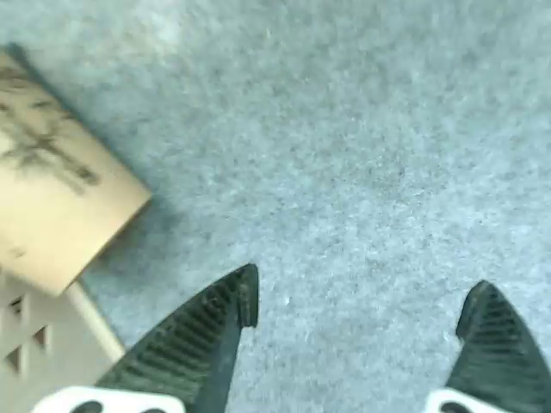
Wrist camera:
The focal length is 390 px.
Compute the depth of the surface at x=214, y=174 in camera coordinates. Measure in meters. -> 0.168
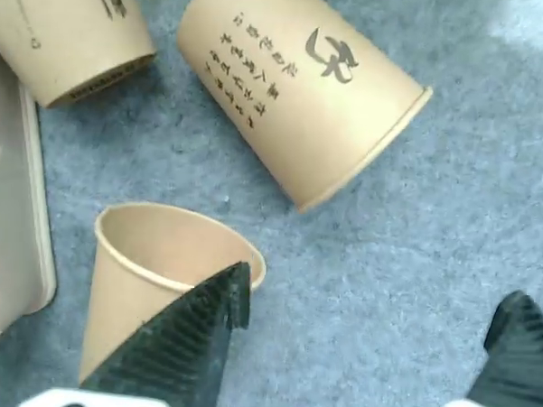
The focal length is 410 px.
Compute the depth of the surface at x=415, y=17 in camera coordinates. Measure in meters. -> 0.210
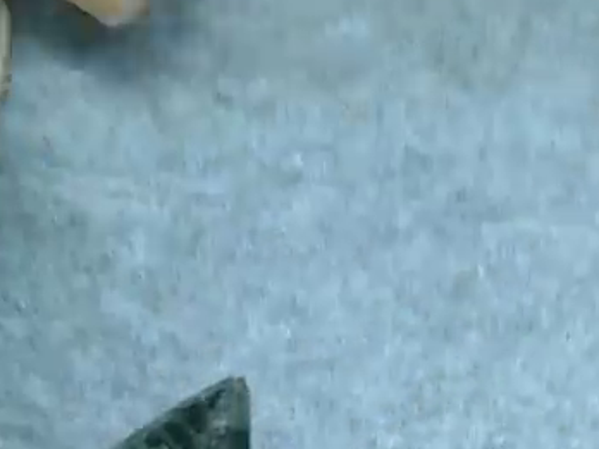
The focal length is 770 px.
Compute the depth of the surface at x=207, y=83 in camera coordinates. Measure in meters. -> 0.302
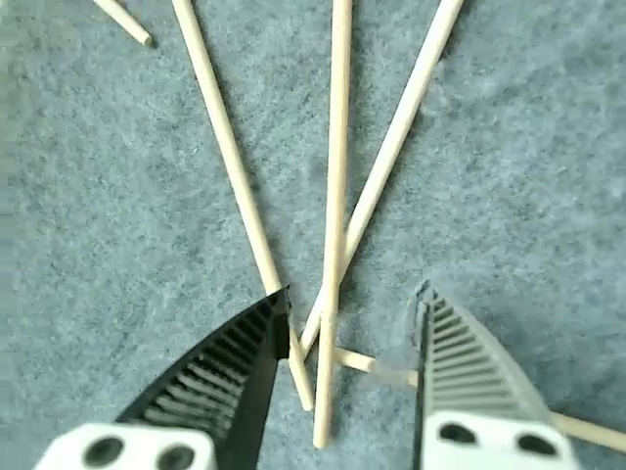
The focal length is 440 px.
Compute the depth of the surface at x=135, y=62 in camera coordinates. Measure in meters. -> 0.160
